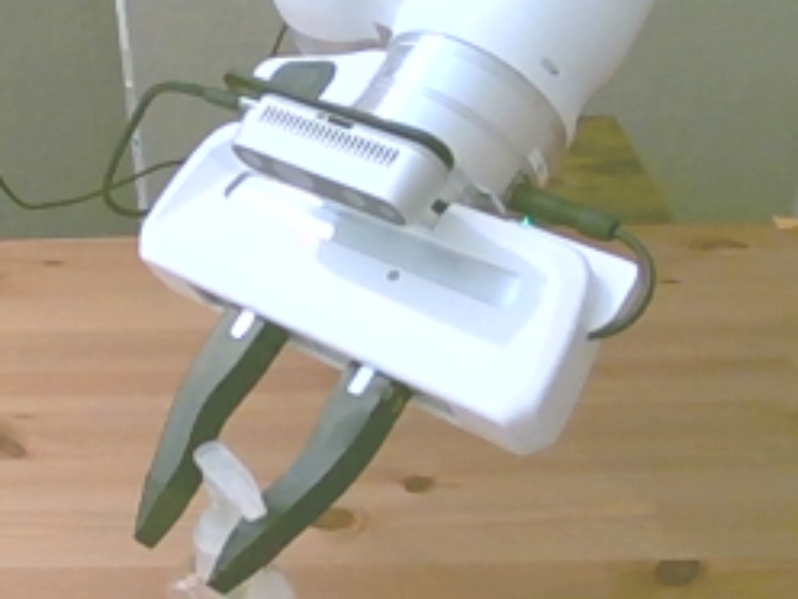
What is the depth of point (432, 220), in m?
0.488
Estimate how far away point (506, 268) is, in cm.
46.9
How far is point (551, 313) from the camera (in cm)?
45.0
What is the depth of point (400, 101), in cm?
48.8
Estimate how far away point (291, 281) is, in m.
0.502
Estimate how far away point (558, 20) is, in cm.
49.6
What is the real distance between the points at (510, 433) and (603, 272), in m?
0.070
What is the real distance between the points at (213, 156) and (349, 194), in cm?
6.8
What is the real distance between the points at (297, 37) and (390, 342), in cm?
18.4
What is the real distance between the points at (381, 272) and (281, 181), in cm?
7.0
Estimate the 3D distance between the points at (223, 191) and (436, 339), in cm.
12.6
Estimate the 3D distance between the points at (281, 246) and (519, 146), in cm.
10.2
